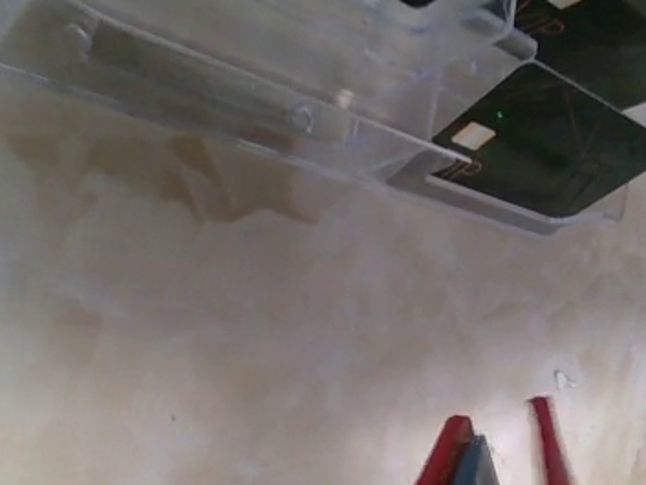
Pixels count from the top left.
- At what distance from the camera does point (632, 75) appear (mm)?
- 222 mm
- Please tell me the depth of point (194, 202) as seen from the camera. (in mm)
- 174 mm
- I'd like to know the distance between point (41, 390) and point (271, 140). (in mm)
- 83 mm
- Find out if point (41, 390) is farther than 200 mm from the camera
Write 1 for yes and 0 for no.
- 0
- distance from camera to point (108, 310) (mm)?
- 160 mm
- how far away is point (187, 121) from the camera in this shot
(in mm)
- 173 mm
